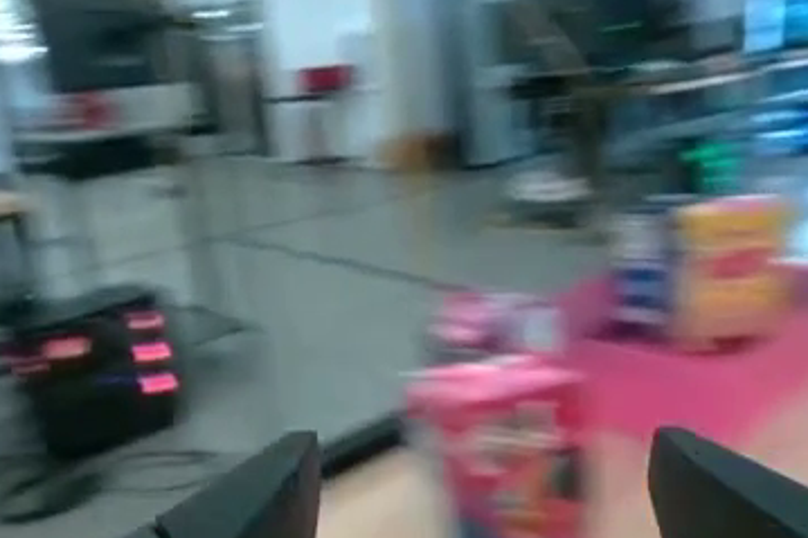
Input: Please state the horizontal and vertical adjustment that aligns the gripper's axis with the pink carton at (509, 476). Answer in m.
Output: 0.034 right, 0.124 down
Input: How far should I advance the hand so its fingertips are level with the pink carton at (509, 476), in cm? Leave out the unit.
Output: 19.7
